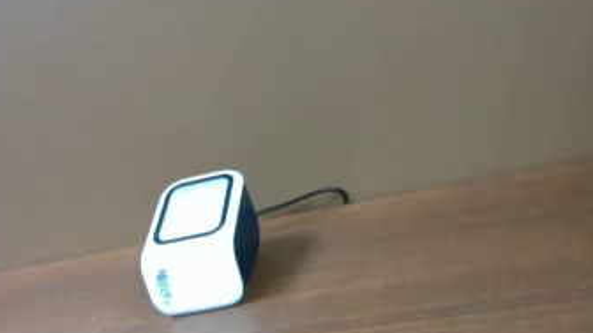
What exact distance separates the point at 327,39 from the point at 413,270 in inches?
9.84

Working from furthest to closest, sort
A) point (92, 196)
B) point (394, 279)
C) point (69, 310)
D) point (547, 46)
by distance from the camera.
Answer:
point (92, 196) > point (69, 310) > point (547, 46) > point (394, 279)

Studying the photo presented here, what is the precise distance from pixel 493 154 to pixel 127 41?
400mm

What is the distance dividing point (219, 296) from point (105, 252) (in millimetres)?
271

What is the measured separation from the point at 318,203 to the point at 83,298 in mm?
269

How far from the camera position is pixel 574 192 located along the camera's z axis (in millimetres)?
511

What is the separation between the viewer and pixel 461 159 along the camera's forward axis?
23.77 inches

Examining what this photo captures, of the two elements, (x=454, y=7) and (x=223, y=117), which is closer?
(x=454, y=7)

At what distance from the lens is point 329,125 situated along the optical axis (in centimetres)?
62.0

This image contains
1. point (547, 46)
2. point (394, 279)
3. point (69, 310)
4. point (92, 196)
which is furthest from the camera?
point (92, 196)

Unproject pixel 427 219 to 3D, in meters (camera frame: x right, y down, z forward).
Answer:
(0.131, 0.052, 0.552)

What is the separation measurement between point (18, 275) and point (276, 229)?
344 millimetres

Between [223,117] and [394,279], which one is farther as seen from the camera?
[223,117]

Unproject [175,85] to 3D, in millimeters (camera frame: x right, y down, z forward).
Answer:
(-125, -85, 636)

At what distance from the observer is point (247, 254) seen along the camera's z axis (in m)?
0.541

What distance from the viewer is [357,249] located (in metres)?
0.538

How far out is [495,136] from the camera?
0.587 m

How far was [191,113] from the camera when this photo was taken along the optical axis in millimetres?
646

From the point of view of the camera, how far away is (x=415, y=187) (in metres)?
0.626

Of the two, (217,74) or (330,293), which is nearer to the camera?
(330,293)

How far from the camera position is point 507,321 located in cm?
37.6

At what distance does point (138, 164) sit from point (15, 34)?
18.0 centimetres

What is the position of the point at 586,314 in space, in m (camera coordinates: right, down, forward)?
(0.195, 0.099, 0.356)
